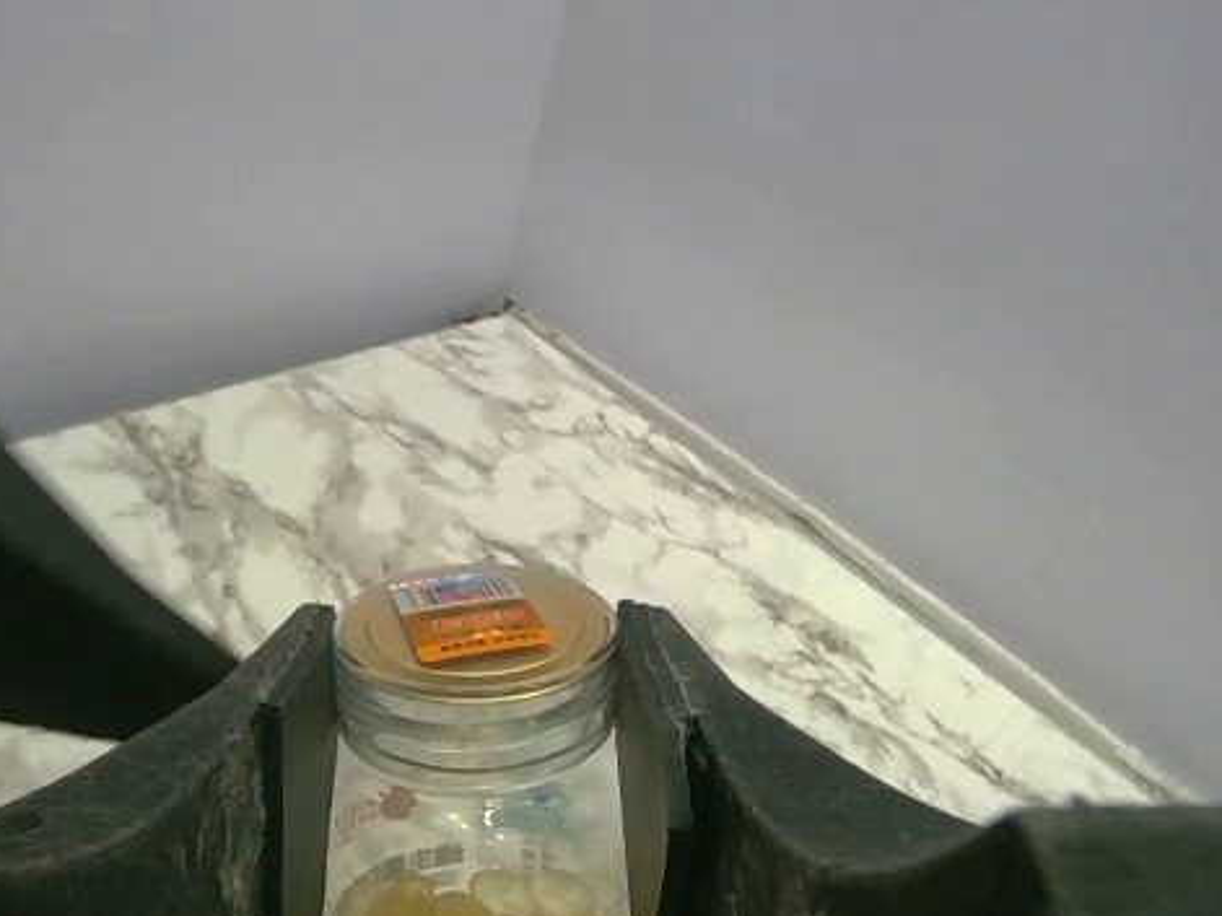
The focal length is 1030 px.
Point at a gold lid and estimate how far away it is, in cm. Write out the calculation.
Pixel: (372, 639)
Opposite edges: (335, 633), (613, 633)
Span in pixels = 613 − 335 = 278 px
Actual span ≈ 3.7 cm
Distance = focal length × actual span / span in pixels = 1030 × 3.7 / 278 = 13.7 cm
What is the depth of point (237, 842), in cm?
8.9
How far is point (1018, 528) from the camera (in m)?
0.667
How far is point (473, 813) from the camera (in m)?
0.129
